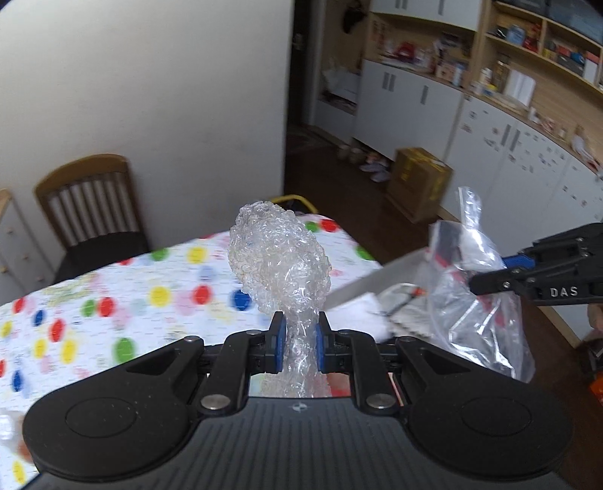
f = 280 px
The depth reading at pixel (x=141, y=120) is 88cm.
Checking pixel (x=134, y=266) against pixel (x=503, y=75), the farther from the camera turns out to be pixel (x=503, y=75).
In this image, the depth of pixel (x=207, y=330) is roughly 43cm.
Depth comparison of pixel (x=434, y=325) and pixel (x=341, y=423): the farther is pixel (x=434, y=325).
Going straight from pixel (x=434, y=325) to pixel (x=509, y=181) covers 180cm.
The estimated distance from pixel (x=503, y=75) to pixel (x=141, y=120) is 221cm.
